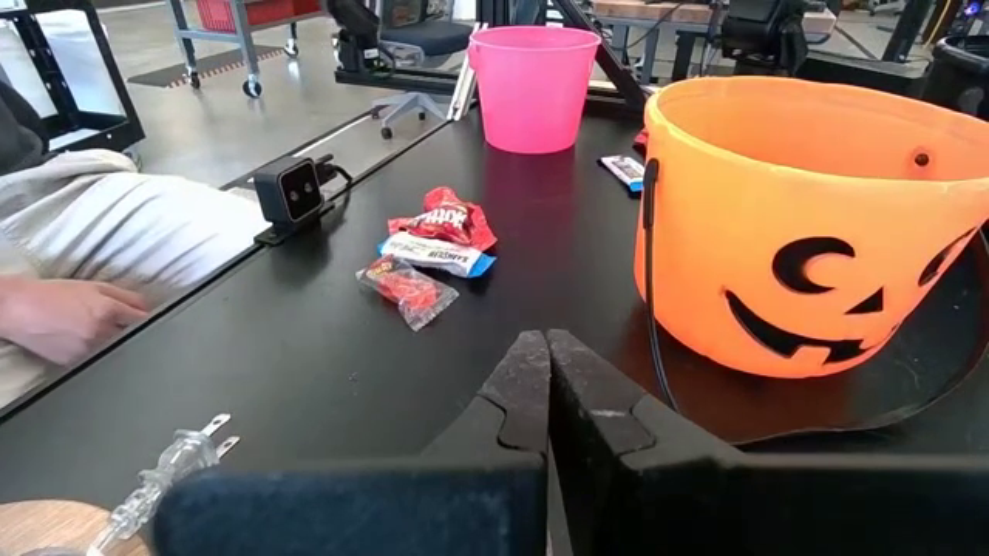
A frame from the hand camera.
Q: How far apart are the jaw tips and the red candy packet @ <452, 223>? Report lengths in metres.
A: 0.295
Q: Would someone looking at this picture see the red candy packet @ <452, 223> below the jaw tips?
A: no
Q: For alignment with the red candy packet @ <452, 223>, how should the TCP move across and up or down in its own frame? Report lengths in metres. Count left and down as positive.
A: (0.042, 0.045)
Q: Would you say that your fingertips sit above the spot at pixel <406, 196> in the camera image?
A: no
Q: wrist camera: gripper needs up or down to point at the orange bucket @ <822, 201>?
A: up
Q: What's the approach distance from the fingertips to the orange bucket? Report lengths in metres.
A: 0.109
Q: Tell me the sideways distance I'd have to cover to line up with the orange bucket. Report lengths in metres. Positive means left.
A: -0.127
